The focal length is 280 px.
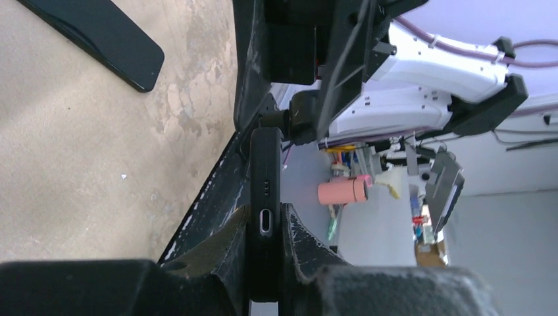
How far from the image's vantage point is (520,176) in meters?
2.696

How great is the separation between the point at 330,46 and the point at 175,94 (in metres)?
0.267

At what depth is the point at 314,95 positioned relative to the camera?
0.501 meters

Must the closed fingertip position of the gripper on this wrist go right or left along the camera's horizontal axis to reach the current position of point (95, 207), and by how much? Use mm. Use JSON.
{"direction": "left", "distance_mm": 173}

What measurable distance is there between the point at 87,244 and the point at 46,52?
0.579 feet

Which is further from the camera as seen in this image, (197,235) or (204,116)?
(204,116)

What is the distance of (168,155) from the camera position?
0.360m

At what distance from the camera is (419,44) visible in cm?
34.0

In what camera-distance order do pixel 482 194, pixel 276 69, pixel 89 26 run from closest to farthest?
1. pixel 276 69
2. pixel 89 26
3. pixel 482 194

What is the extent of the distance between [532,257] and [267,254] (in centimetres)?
346.2

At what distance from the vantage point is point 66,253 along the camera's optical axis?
244mm

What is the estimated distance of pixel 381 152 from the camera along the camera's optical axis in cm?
151.0

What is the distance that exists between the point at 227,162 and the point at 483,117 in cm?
39.3

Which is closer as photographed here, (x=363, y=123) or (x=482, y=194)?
(x=363, y=123)

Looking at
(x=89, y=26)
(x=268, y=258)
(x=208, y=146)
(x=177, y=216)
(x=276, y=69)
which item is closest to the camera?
(x=268, y=258)

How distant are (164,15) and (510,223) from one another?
11.509ft

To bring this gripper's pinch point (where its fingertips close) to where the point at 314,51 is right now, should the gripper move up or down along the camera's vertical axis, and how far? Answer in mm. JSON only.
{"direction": "up", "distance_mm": 112}

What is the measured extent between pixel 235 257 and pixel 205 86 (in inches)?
15.99

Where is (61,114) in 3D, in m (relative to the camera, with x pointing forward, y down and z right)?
(0.254, -0.042, -0.201)

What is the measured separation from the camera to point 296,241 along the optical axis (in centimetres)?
9.0

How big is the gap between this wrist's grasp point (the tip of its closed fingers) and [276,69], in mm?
141

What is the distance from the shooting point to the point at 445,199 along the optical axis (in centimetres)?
69.3

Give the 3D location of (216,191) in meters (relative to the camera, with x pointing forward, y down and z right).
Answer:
(0.430, 0.047, -0.101)

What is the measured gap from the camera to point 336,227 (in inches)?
36.86

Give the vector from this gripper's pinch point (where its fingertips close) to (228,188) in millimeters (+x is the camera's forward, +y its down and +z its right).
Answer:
(307, 20, -81)

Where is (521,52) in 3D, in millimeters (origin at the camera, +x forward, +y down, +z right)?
(619, -239, 527)
